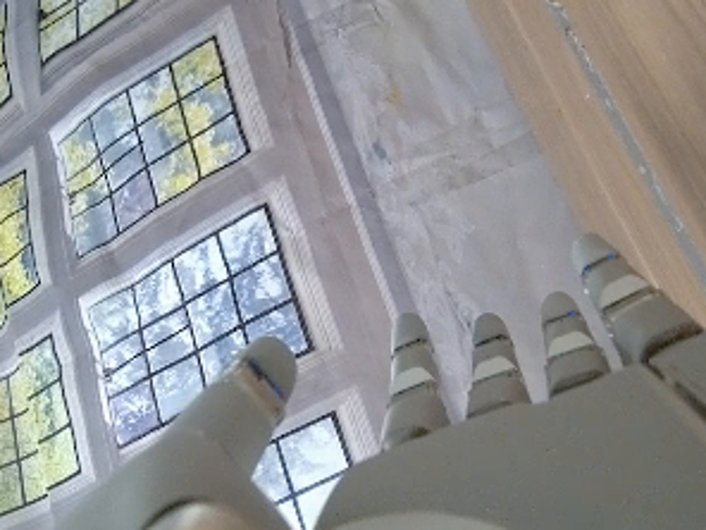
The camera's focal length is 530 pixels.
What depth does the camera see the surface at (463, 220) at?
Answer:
21.5 inches
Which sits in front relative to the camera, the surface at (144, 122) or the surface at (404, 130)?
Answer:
the surface at (404, 130)
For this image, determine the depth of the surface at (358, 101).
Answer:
24.1 inches
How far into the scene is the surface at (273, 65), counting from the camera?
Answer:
25.9 inches
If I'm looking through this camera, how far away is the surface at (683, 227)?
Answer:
9.6 inches
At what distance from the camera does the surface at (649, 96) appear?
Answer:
8.5 inches
